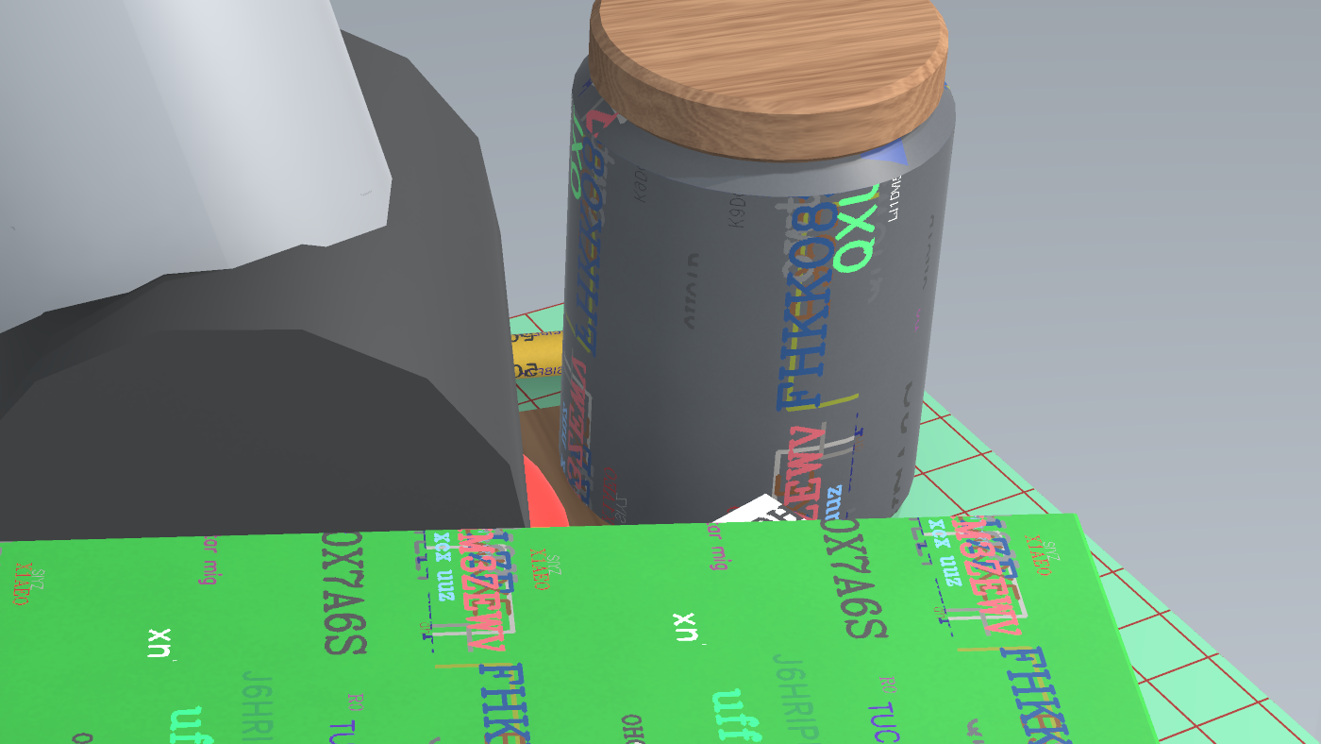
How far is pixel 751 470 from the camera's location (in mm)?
693

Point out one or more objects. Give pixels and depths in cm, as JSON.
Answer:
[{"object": "jar", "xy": [752, 255], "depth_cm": 66.1}]

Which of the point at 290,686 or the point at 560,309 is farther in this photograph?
the point at 560,309

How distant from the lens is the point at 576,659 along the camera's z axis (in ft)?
1.237

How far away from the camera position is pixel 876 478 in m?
0.710

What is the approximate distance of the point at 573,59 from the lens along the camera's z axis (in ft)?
9.252

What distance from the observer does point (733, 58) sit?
66.1cm

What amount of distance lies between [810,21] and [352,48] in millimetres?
166

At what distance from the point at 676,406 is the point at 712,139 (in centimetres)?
6.8

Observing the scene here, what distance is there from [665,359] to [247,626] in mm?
309

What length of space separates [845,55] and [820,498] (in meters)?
0.104

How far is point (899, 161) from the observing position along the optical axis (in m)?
0.663

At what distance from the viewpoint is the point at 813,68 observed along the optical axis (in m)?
0.658

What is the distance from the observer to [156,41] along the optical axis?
0.446 meters

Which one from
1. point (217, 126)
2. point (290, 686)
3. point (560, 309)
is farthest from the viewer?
point (560, 309)

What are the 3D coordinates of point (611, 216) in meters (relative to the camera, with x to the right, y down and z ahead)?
(-0.011, -0.034, 0.674)

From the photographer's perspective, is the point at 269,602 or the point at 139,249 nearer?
the point at 269,602

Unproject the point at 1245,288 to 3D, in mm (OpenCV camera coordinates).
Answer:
(482, -69, 2552)
